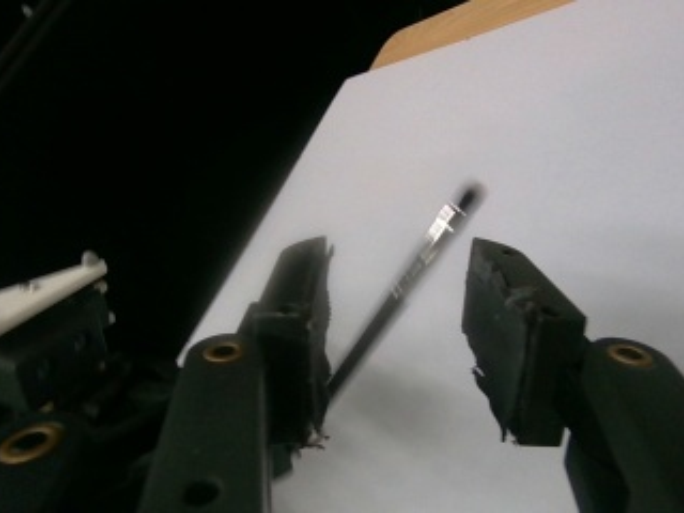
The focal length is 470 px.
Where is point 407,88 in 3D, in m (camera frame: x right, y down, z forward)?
(0.066, -0.169, 0.464)

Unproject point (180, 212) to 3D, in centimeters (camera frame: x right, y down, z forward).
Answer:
(-36.4, -9.9, 105.9)

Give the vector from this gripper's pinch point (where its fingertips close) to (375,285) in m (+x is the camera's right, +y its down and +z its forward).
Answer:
(0.013, 0.015, 0.232)

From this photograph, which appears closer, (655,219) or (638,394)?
(638,394)

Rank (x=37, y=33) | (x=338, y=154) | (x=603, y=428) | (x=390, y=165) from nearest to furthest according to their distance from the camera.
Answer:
(x=603, y=428) < (x=390, y=165) < (x=338, y=154) < (x=37, y=33)

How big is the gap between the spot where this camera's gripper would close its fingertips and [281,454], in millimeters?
104

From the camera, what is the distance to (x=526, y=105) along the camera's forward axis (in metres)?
0.327

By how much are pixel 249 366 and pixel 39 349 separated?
173mm

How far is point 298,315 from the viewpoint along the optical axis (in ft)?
0.245

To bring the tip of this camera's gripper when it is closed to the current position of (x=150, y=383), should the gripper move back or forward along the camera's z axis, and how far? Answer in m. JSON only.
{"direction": "forward", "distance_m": 0.109}

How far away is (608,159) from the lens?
255 mm

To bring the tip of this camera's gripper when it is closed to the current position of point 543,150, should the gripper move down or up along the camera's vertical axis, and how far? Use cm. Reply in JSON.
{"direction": "up", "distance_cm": 7.4}

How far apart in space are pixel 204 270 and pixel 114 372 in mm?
898

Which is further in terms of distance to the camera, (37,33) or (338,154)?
(37,33)

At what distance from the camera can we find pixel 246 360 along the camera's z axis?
69 millimetres

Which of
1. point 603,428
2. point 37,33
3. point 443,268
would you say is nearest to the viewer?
point 603,428

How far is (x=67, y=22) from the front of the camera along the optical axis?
3.015 ft

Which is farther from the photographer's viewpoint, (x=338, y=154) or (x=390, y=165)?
(x=338, y=154)

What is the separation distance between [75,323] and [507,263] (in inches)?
7.86

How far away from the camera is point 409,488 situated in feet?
0.794

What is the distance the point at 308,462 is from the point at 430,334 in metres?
0.117

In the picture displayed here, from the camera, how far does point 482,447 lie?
225 millimetres

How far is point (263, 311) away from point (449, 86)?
387 mm

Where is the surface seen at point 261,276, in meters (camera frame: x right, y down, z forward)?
(-0.082, 0.021, 0.482)

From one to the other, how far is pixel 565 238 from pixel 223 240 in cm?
95.8

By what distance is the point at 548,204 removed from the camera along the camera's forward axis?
0.882ft

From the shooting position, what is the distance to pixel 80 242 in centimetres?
96.9
